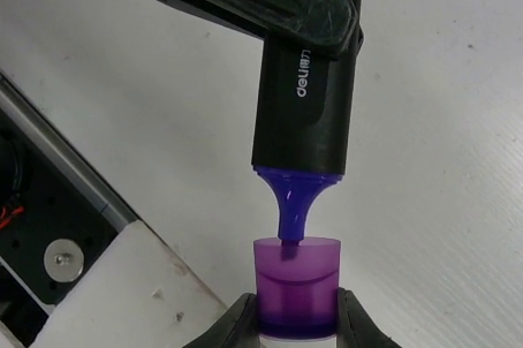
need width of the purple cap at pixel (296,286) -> 1.0 in.
